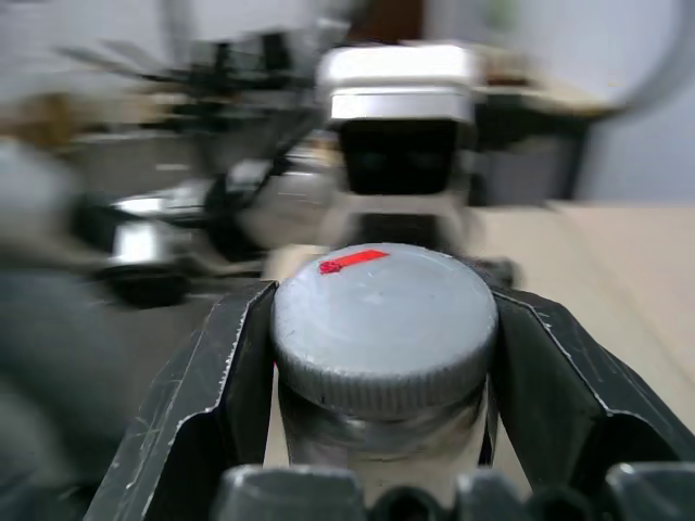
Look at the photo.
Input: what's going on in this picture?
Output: a black gripper is holding a clear container with a ridged grey lid that has a red mark on top, with a robot arm and a blurry room behind it.
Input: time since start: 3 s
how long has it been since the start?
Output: it's been 3 seconds since the start.
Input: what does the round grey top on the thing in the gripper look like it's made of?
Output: it looks like it's made of plastic.
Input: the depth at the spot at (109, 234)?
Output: Close to 29.9 centimeters.
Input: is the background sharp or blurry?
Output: blurry, especially on the left
